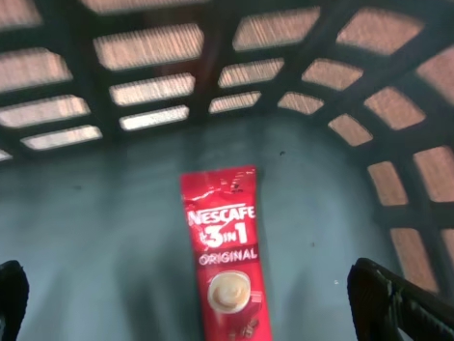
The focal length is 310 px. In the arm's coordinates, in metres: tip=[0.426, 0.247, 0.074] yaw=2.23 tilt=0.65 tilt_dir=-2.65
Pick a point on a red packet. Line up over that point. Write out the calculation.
Red packet: pixel (226, 182)
Going straight down, the gripper lands at: (173, 259)
Error right in the picture ≈ 0.025 m
Error up in the picture ≈ 0.037 m
Picture right, in the arm's axes = (cos(yaw), sin(yaw)) = (cos(2.23), sin(2.23)) = (-0.612, 0.790)
Picture up, in the arm's axes = (-sin(yaw), cos(yaw)) = (-0.790, -0.612)
Move = error right * picture right + error up * picture up = 0.025 * (-0.612, 0.790) + 0.037 * (-0.790, -0.612) = (-0.045, -0.003) m
Target = tip + move = (0.426, 0.247) + (-0.045, -0.003) = (0.381, 0.244) m
Distance to move = sqrt((-0.045)^2 + (-0.003)^2) = 0.045 m
Already lined up (within 0.02 m)? 0.045 >= 0.02, so no
